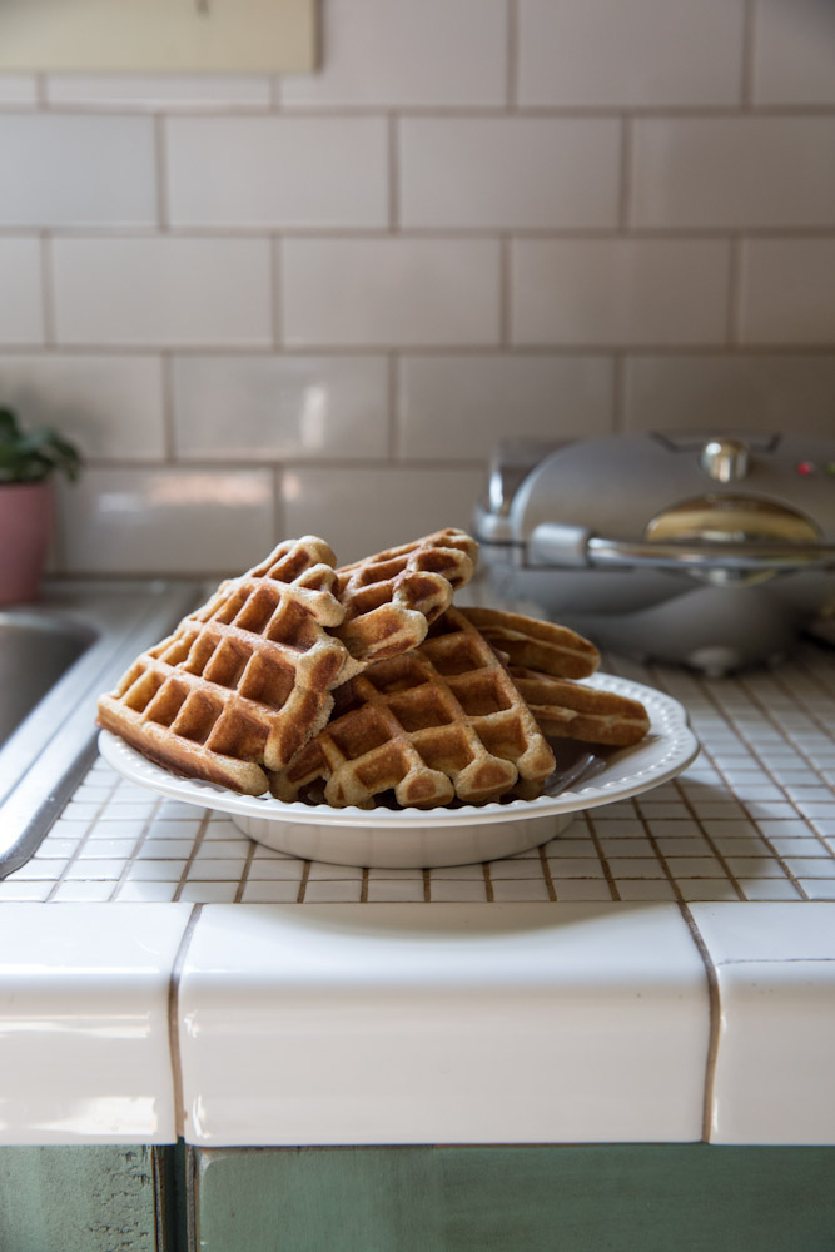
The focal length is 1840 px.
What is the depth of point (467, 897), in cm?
66.4
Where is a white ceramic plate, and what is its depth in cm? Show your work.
Pixel: (445, 824)
Edges: (129, 779), (695, 754)
Apparent size = sqrt((695 - 129)**2 + (779 - 754)**2) = 567 px
Physical size ~ 21.0 cm
Depth = focal length * physical size / apparent size = 1840 * 21.0 / 567 = 68.1 cm
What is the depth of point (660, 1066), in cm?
61.2
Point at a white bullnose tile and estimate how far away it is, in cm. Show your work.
Pixel: (441, 1023)
Edges: (182, 1027), (707, 1023)
Apparent size = sqrt((707 - 182)**2 + (1027 - 1023)**2) = 525 px
Physical size ~ 17.5 cm
Depth = focal length * physical size / apparent size = 1840 * 17.5 / 525 = 61.3 cm
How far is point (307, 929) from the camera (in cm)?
64.0
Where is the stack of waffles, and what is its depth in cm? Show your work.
Pixel: (364, 686)
Edges: (102, 697), (642, 709)
Apparent size = sqrt((642 - 102)**2 + (709 - 697)**2) = 540 px
Physical size ~ 20.4 cm
Depth = focal length * physical size / apparent size = 1840 * 20.4 / 540 = 69.5 cm
